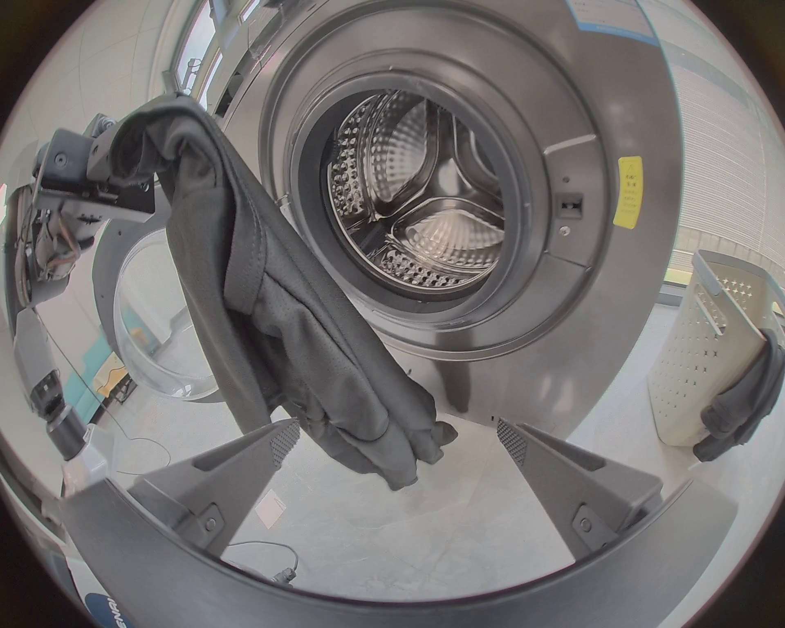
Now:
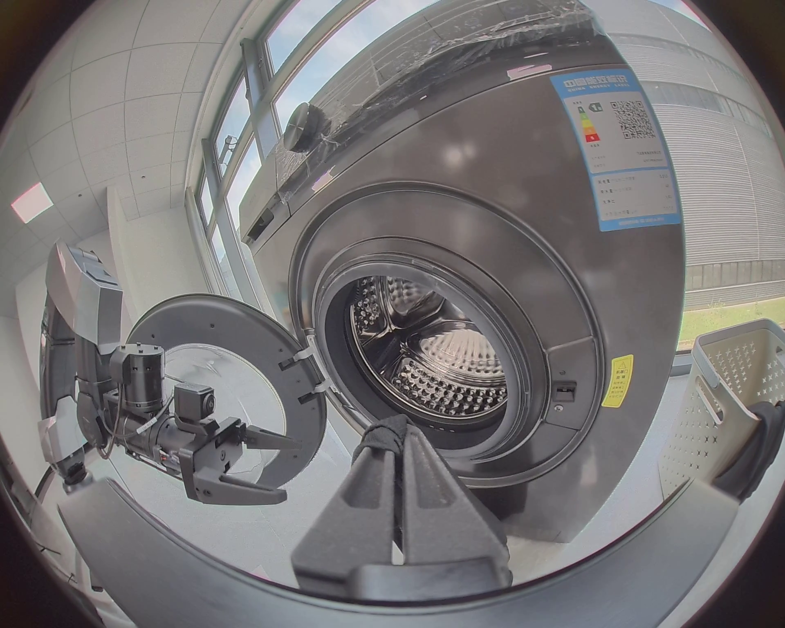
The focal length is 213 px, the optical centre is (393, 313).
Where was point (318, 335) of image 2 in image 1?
[292, 195]
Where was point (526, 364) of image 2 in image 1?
[525, 170]
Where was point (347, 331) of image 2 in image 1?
[324, 197]
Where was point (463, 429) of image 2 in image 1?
[450, 297]
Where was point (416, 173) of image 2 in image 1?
out of view
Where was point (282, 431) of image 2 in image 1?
hidden
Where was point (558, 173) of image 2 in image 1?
out of view
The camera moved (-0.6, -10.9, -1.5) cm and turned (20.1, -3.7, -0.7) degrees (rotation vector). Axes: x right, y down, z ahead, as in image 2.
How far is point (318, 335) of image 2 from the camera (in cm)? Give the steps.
In image 1: (292, 195)
Lens distortion: too large to triangulate
Estimated depth ≈ 35.8 cm
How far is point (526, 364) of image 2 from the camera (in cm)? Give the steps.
In image 1: (525, 170)
Lens distortion: too large to triangulate
Estimated depth ≈ 17.5 cm
